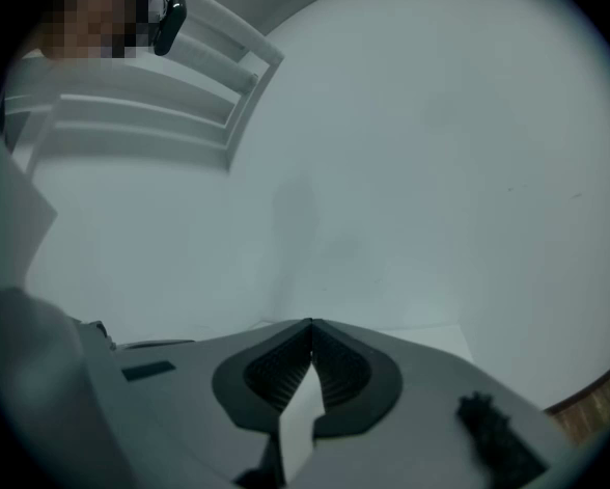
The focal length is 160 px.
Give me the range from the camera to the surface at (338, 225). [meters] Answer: 0.464 meters.
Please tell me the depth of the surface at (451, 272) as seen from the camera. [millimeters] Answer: 295 millimeters.
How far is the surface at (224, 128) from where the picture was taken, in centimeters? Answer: 81.7 centimeters.
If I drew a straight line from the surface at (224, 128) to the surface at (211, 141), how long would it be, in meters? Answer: 0.175 meters.
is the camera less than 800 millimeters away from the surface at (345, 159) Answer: Yes.
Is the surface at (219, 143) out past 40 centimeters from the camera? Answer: Yes.
